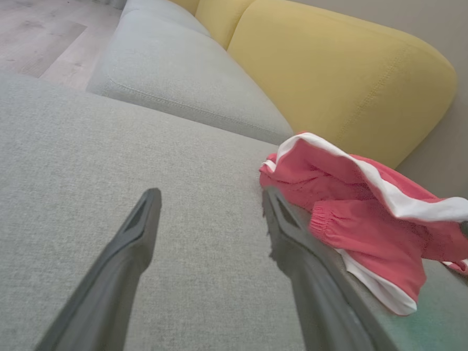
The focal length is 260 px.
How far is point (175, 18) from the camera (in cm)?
155.4
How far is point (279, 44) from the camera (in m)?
1.01
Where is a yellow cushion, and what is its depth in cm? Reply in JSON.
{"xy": [357, 82], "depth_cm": 64.4}
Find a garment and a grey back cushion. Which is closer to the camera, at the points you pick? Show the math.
Garment: pixel (381, 220), depth ≈ 25.7 cm
Grey back cushion: pixel (166, 70), depth ≈ 63.9 cm
Depths: 25.7 < 63.9
Closer: garment
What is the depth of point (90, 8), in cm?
258.3
